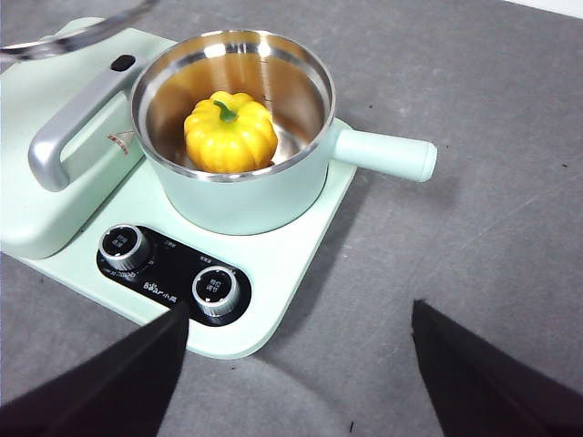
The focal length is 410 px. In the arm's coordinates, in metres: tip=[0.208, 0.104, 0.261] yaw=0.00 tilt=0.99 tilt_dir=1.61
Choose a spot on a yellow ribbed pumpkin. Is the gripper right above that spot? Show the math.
Yellow ribbed pumpkin: at (230, 130)
Spot straight below the gripper: (316, 436)
Offset right in the image ~ -0.066 m
Offset up in the image ~ 0.213 m
Image right, in the arm's axes = (cos(yaw), sin(yaw)) = (cos(0.00), sin(0.00)) = (1.000, 0.000)
Image up, in the arm's axes = (-sin(yaw), cos(yaw)) = (0.000, 1.000)
Move = offset right * image right + offset up * image up = -0.066 * (1.000, 0.000) + 0.213 * (0.000, 1.000) = (-0.066, 0.213) m
Target = tip + move = (0.208, 0.104) + (-0.066, 0.213) = (0.142, 0.317) m
Distance to move = sqrt((-0.066)**2 + 0.213**2) = 0.223 m
Lined up (within 0.02 m)? 0.223 >= 0.02, so no
